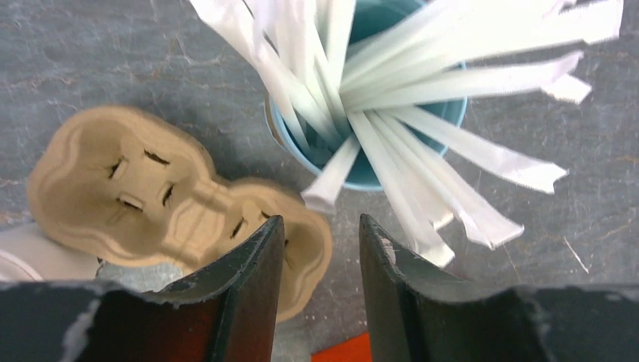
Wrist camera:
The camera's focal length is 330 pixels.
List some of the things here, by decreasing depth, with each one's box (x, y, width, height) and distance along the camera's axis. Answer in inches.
- brown cardboard cup carrier: [28, 106, 304, 215]; 10.3 in
- white paper-wrapped straw: [326, 0, 30, 84]; 7.0 in
- white paper-wrapped straw: [541, 75, 51, 29]; 5.4 in
- white paper-wrapped straw: [301, 135, 60, 79]; 5.2 in

